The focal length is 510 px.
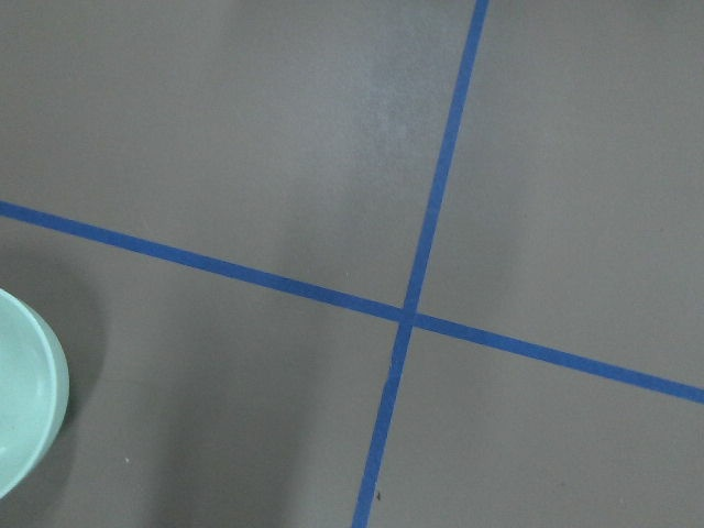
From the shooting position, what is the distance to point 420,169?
379 mm

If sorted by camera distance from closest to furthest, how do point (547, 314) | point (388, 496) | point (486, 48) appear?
point (388, 496), point (547, 314), point (486, 48)

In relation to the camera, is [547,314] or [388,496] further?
[547,314]

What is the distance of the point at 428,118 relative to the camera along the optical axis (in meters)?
0.39

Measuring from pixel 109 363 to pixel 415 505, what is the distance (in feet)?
0.75

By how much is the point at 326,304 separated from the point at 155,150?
0.17 m

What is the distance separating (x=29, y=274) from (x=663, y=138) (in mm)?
480

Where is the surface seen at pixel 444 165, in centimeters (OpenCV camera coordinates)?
(6.9, -7.2, 38.0)

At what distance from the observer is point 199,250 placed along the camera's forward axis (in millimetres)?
361

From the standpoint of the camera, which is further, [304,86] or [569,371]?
[304,86]

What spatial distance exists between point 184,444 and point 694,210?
409 mm

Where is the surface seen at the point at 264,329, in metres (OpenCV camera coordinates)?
(-0.061, 0.047, 0.354)

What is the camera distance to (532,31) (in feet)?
1.32

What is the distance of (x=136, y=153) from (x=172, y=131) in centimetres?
3.0

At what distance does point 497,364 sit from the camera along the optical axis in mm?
359

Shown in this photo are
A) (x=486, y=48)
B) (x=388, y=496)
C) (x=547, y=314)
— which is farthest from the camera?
(x=486, y=48)

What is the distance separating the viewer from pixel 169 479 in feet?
1.10

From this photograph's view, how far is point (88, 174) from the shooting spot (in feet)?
1.20

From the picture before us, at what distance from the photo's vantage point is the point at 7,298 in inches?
11.85

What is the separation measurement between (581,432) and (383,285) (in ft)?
0.56

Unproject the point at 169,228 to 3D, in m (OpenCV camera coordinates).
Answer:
(-0.130, -0.024, 0.363)

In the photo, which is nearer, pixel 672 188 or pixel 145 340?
pixel 145 340

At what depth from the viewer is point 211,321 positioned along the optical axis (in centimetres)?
35.3
